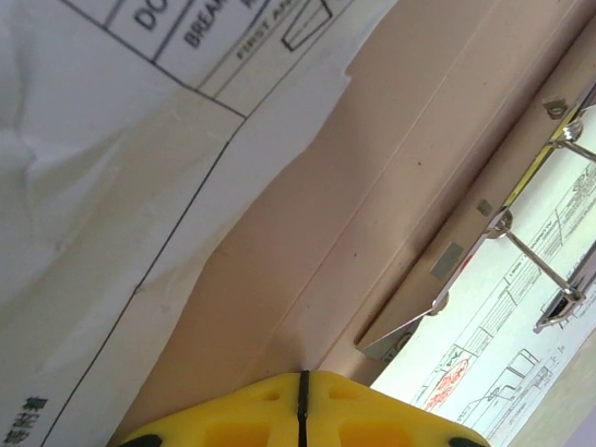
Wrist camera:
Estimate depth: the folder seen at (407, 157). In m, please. 0.079 meters
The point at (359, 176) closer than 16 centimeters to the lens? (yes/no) Yes
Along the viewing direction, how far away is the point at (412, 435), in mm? 65 millimeters
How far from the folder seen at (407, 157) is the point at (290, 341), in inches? 1.6 inches
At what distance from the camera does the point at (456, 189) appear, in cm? 9.5 centimeters
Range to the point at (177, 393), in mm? 71 millimeters
